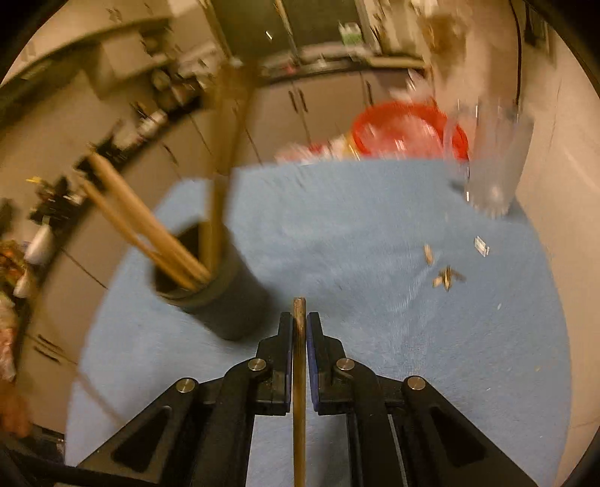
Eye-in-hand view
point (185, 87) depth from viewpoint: 102.5 centimetres
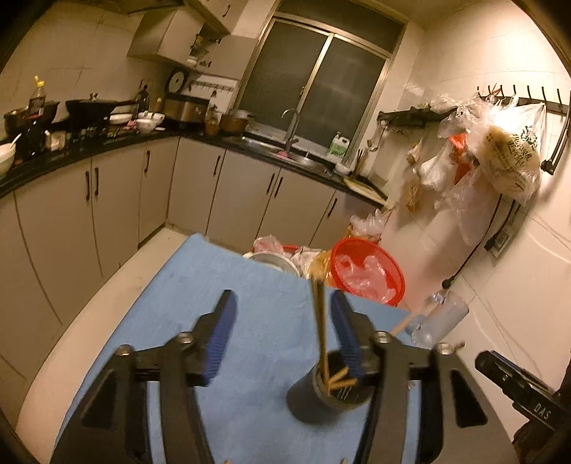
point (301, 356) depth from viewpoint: 32.5 centimetres
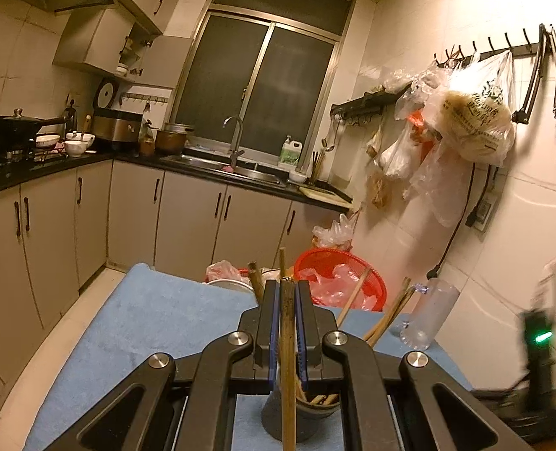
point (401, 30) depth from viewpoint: 109.9 centimetres
